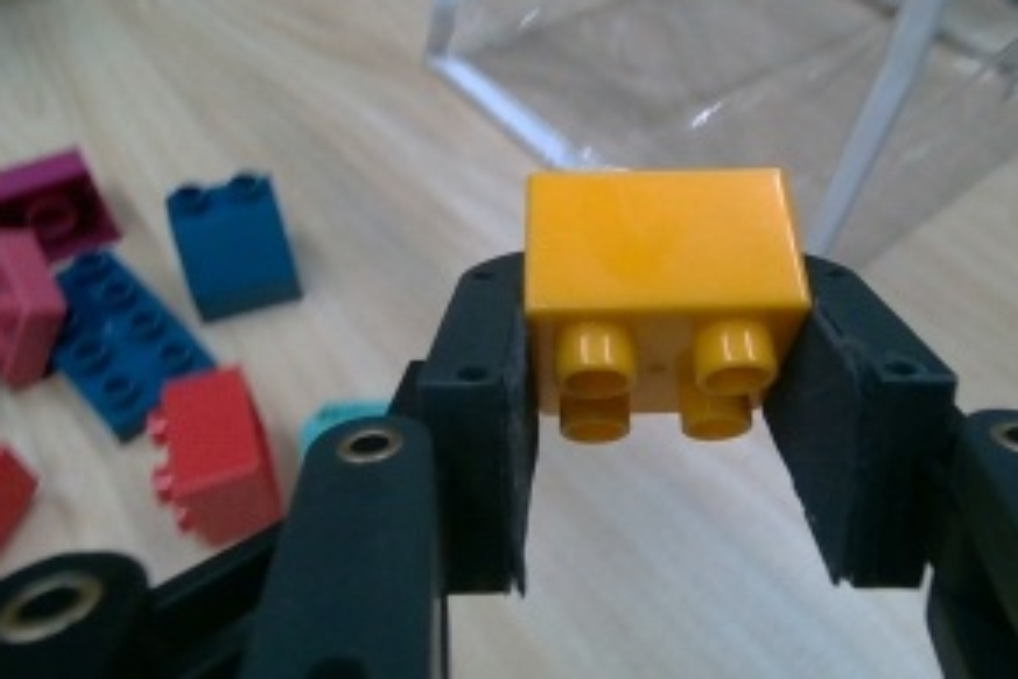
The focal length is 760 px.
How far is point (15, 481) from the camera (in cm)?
18.6
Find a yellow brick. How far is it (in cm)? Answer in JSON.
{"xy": [666, 281], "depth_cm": 8.7}
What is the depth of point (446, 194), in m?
0.29
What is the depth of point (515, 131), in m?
0.32
